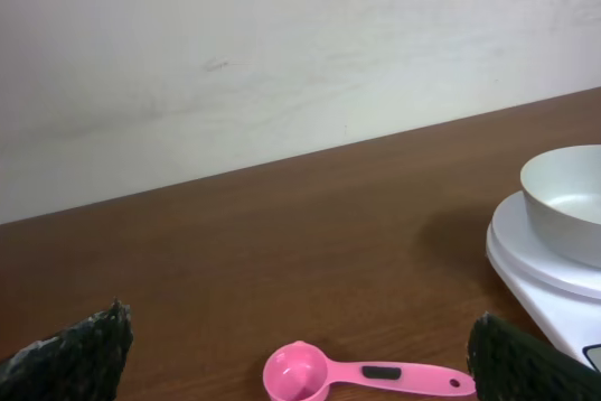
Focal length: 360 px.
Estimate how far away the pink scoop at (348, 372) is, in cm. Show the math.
Actual span ≈ 13.5 cm
Opposite edges: (264, 372), (461, 372)
Span in pixels = 461 − 264 = 197 px
Depth = focal length × actual span ÷ span in pixels = 360 × 13.5 ÷ 197 = 24.7 cm
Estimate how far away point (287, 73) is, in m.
0.566
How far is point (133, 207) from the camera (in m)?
0.577
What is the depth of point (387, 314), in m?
0.304
